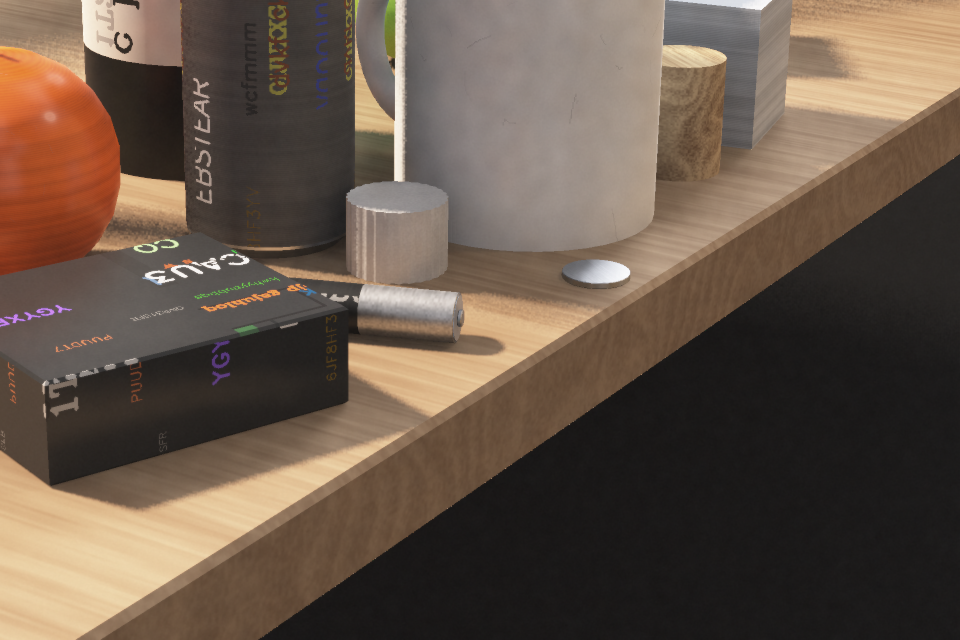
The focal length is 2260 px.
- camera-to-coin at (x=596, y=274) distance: 68 cm
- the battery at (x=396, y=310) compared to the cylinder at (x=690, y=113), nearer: the battery
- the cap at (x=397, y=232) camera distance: 67 cm
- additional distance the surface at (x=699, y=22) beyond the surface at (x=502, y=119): 11 cm
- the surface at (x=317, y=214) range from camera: 69 cm
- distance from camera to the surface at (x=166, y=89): 75 cm
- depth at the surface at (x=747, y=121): 81 cm
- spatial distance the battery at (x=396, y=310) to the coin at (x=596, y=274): 8 cm
